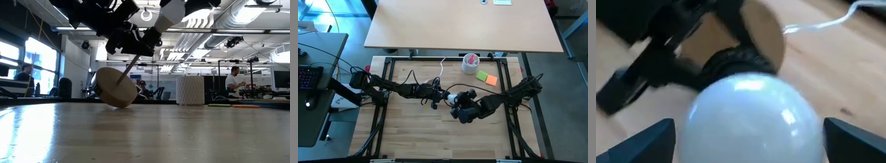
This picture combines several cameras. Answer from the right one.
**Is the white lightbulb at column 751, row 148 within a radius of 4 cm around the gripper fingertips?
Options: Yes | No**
Yes

